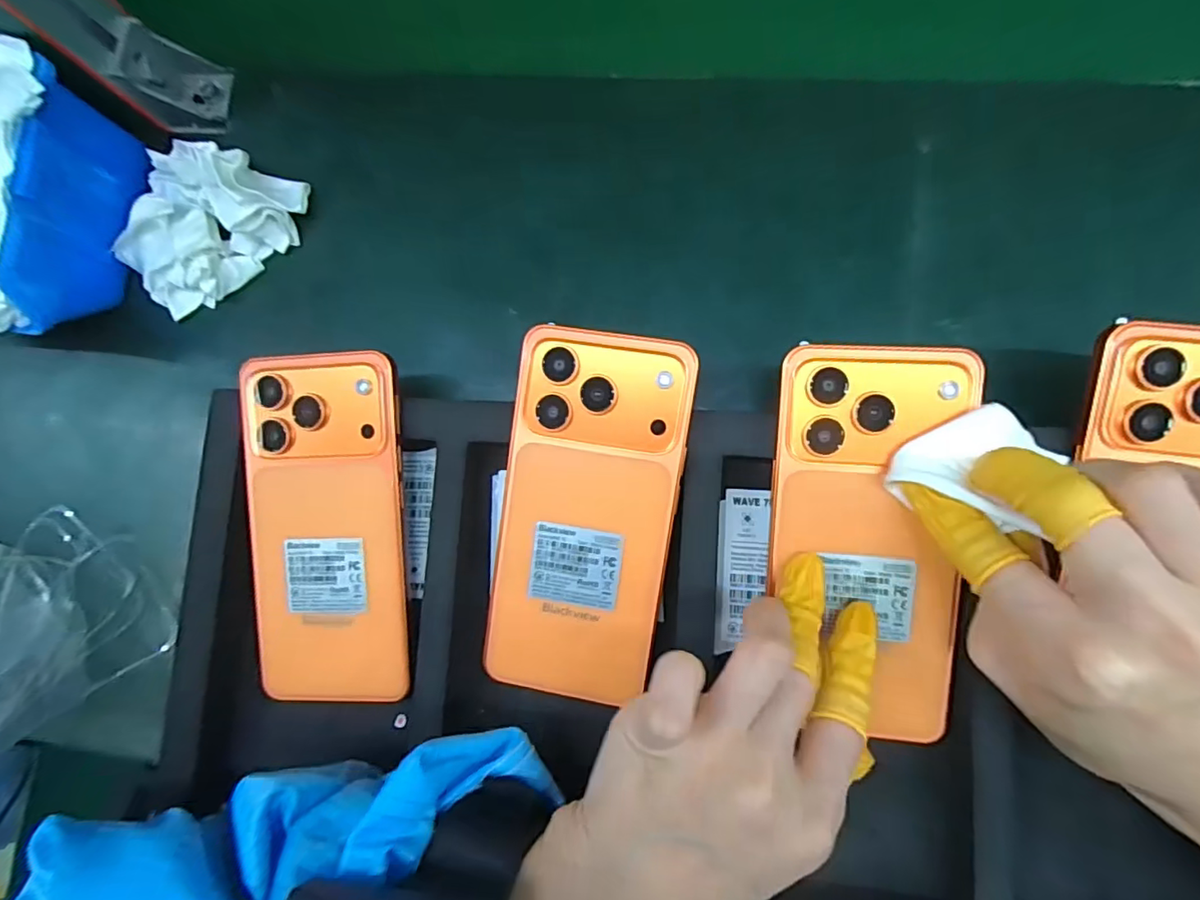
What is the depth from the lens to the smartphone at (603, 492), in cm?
24.6
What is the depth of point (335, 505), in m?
0.259
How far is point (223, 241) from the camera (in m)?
0.288
